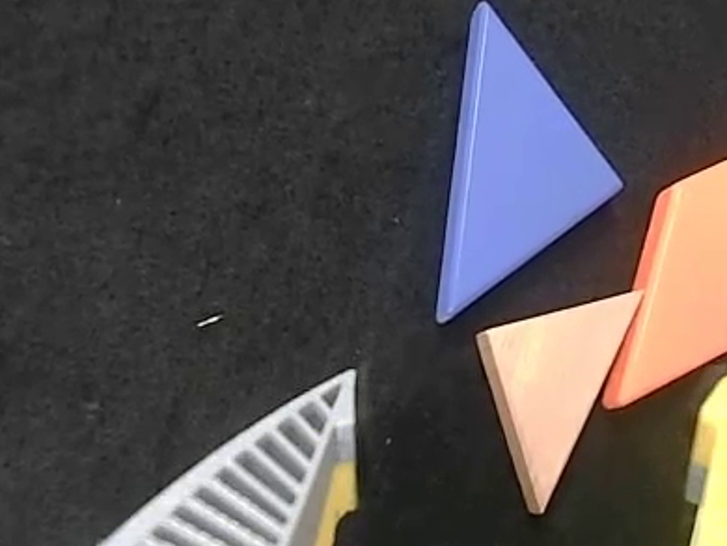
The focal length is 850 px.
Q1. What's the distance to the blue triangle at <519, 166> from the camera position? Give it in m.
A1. 0.164

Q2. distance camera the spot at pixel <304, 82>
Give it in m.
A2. 0.170

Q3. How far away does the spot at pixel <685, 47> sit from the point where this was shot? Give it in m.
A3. 0.185

